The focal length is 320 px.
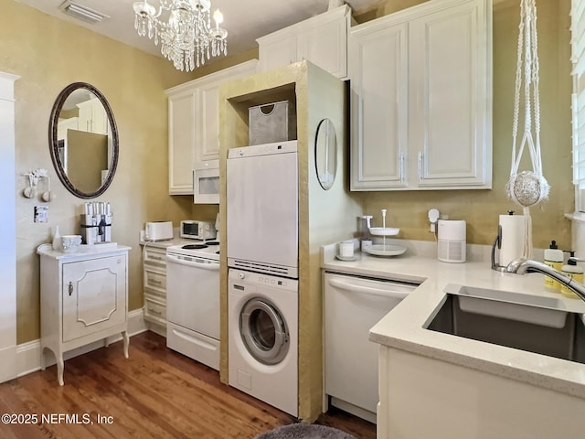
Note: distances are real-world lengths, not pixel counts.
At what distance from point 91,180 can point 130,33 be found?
1.42 meters

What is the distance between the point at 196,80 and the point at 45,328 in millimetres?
2561

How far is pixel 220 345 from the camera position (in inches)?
92.5

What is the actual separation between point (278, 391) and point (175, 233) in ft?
7.24

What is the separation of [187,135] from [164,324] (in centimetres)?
190

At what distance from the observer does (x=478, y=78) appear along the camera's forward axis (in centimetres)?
183

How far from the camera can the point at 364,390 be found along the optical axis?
188 centimetres

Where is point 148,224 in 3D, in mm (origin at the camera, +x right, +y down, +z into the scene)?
(-1485, 52, 3299)

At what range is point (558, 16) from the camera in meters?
1.83

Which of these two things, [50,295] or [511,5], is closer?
[511,5]

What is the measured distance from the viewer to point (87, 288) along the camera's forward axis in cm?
255

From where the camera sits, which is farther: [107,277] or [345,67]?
[107,277]

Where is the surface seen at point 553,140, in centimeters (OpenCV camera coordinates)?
(152, -46, 186)

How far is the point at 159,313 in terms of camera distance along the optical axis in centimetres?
314

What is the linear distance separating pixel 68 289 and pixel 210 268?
3.58 ft

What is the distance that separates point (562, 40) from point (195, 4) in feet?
6.73

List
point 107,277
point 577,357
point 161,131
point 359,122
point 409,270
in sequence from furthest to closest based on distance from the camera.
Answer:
point 161,131 > point 107,277 > point 359,122 > point 409,270 > point 577,357

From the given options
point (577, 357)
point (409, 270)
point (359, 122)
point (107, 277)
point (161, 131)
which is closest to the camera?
point (577, 357)

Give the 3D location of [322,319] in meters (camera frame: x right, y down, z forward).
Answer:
(0.19, 0.64, 2.04)

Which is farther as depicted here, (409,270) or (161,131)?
(161,131)

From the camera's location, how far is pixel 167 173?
3.58 metres

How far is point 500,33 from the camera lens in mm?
2002

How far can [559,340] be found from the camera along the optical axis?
1194mm
